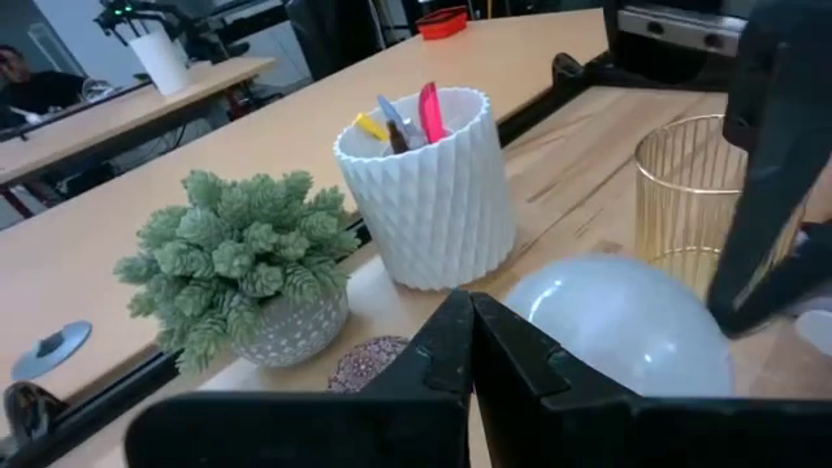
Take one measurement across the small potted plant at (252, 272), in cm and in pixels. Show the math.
Physical size: about 13.3 cm
Endpoints: (115, 272), (341, 272)
Size in the image = 341 - 115 = 226 px
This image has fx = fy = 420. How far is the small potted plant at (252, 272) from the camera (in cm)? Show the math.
Depth = focal length * physical size / size in the image = 420 * 13.3 / 226 = 24.7 cm
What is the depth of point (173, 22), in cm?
284.0
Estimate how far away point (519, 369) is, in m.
0.065
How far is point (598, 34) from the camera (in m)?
0.804
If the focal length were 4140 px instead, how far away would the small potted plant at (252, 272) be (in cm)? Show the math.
Depth = focal length * physical size / size in the image = 4140 * 13.3 / 226 = 243.6 cm
